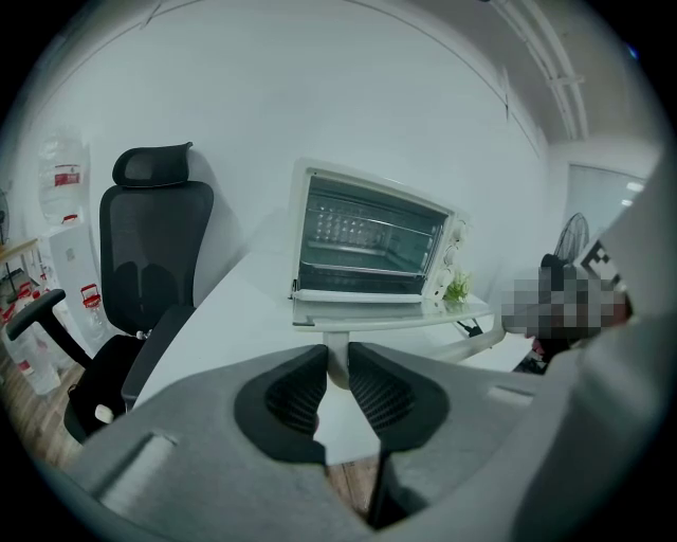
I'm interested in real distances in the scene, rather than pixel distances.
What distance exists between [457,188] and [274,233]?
2.992 ft

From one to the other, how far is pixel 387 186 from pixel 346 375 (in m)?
0.284

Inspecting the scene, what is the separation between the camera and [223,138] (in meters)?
0.398

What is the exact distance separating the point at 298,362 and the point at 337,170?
26.0 cm

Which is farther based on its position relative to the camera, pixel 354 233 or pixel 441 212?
pixel 354 233

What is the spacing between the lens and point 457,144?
0.575 m

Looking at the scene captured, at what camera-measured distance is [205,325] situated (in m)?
0.211

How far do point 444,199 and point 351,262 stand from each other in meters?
0.636

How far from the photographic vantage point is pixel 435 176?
621 millimetres

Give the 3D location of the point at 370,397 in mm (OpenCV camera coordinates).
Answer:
(20, 80, 81)

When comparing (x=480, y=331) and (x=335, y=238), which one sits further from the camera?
(x=335, y=238)

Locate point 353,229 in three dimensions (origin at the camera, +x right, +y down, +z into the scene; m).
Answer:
(0.054, -0.130, 0.530)

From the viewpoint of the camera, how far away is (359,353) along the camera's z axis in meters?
0.096

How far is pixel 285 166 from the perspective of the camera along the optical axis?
1.619 feet

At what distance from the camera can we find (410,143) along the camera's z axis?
54.4cm

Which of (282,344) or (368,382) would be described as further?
(282,344)

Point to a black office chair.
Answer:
(154,245)

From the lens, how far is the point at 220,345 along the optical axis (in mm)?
191
